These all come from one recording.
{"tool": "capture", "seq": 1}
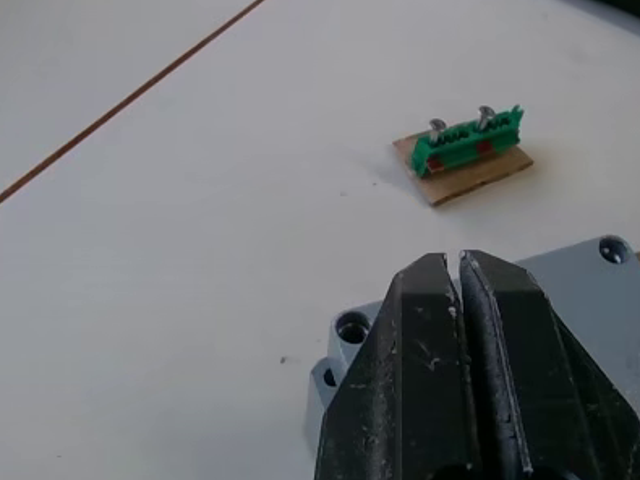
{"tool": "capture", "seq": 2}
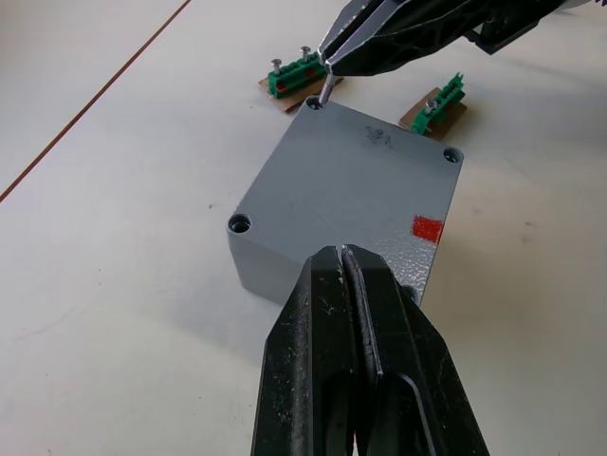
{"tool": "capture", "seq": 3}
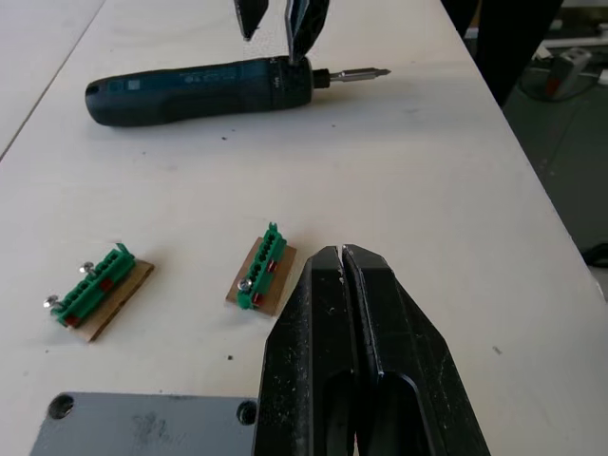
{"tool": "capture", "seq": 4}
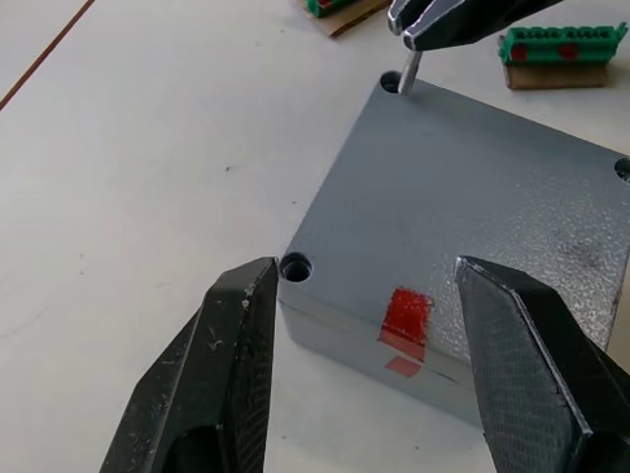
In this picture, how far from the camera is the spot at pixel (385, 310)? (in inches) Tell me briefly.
Close to 4.6 inches.
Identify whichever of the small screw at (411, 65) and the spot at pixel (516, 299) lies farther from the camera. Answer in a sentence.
The small screw at (411, 65) is further.
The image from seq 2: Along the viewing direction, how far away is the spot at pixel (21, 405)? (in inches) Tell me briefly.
About 5.8 inches from the camera.
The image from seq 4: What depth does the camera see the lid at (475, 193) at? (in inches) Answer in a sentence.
The lid at (475, 193) sits about 5.1 inches away.
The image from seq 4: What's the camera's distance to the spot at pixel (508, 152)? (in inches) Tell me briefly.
Somewhere near 5.3 inches.
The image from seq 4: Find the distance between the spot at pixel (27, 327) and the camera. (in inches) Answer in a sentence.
That's 6.7 inches.
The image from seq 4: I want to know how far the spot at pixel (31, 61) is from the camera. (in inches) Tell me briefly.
About 8.6 inches from the camera.
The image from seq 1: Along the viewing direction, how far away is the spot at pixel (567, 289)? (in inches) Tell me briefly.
Roughly 5.3 inches from the viewpoint.
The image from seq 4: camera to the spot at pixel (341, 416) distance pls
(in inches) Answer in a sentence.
It's roughly 6.2 inches from the lens.
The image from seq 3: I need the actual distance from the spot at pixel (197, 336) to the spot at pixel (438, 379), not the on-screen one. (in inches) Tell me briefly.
Close to 6.1 inches.
